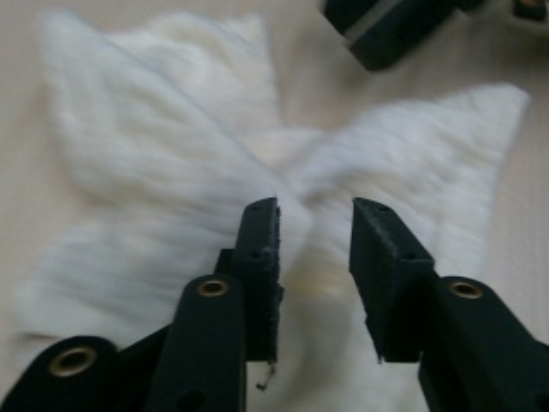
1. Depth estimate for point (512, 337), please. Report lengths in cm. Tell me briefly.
The z-distance from the camera to point (512, 337) is 6.0 cm.
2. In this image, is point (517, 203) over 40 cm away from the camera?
No
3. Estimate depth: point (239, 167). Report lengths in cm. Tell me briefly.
The distance between the lens and point (239, 167) is 17.2 cm.
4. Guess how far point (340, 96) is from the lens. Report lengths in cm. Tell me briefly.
Point (340, 96) is at a depth of 20.8 cm.
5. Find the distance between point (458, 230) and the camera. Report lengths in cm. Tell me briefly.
Point (458, 230) sits 16.7 cm from the camera.
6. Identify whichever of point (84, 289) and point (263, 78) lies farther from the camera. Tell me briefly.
Checking point (84, 289) against point (263, 78), the farther from the camera turns out to be point (263, 78).
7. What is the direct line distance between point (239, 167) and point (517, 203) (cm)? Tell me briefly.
The distance separating point (239, 167) and point (517, 203) is roughly 13.3 cm.
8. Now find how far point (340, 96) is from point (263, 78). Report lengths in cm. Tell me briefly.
The segment joining point (263, 78) and point (340, 96) has a length of 4.5 cm.
